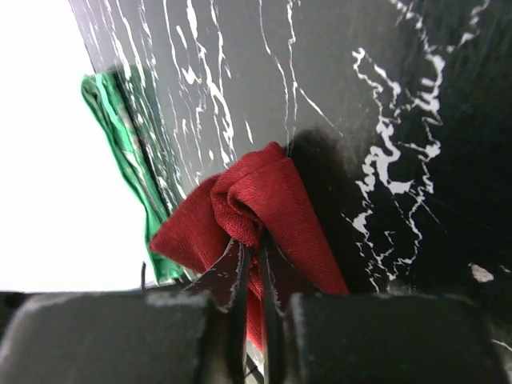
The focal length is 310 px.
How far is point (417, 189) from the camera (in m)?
0.080
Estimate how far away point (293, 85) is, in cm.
10.5
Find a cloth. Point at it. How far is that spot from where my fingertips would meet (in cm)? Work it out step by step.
Where the fingertips would meet: at (255, 236), depth ≈ 14.9 cm
Cloth: at (100, 91), depth ≈ 36.0 cm
Forward = object depth - fingertip depth = 36.0 - 14.9 = 21.1 cm
Right of the fingertips ≈ -18.3 cm
Down from the fingertips ≈ -14.0 cm
Distance = √(forward² + right² + down²) = √(21.1² + (-18.3)² + (-14.0)²) = 31.2 cm
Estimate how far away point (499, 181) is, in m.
0.063
